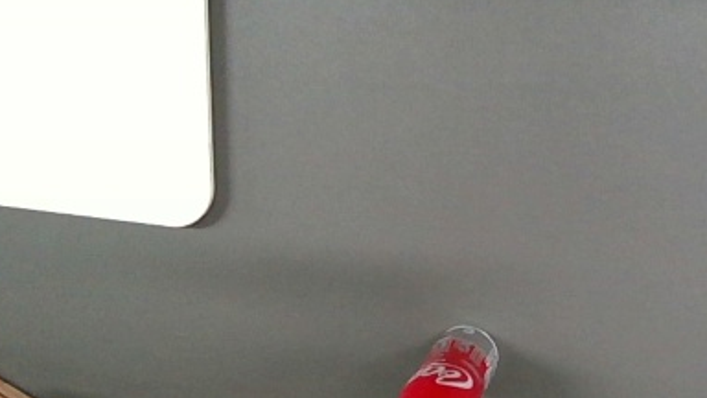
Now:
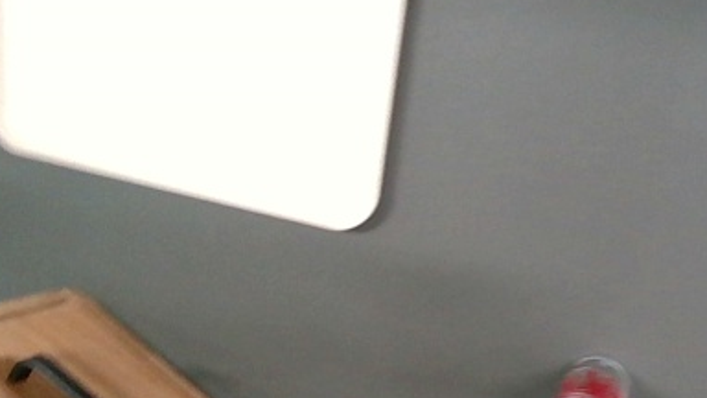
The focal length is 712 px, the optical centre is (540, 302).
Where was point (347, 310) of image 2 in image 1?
[201, 310]
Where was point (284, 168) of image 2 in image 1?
[109, 169]
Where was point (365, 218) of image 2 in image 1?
[204, 211]
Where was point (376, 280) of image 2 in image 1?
[226, 275]
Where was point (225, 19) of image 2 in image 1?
[17, 14]
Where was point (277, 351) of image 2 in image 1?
[135, 362]
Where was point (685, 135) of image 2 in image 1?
[516, 89]
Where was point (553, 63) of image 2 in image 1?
[371, 28]
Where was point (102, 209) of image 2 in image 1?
out of view
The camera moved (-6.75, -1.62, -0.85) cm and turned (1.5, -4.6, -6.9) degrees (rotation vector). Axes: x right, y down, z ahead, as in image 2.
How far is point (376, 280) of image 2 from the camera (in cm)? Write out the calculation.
Same point in image 1: (226, 275)
Lens distortion: small
Without the rotation = (226, 275) rotated by (-1.5, 4.6, 6.9) degrees = (296, 261)
Parallax in x = 296 − 376 = -80 px
Pixels from centre = 296 − 540 = -244 px
Depth = (focal length × move right − pixels from centre × move ahead) ÷ parallax = (712 × (-6.75) − (-244) × (-0.85)) ÷ (-80) = (-4806 − 207.4) ÷ (-80) = -5013.4 ÷ (-80) = 62.7 cm
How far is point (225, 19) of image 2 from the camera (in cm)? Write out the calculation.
Same point in image 1: (17, 14)
Lens distortion: too large to triangulate
Estimated depth ≈ 58.3 cm
